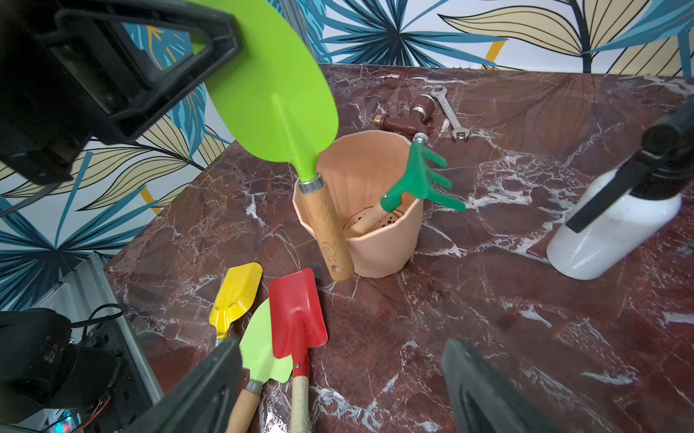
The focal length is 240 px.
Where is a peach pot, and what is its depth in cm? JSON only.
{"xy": [362, 164], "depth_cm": 30.3}
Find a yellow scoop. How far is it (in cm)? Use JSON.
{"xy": [235, 300], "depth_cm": 32.8}
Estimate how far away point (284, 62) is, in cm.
13.1
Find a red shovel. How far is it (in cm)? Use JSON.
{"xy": [300, 332], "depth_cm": 29.7}
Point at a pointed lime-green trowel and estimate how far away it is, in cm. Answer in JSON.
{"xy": [271, 95], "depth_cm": 14.1}
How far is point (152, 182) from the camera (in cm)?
57.4
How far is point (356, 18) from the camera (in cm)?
59.4
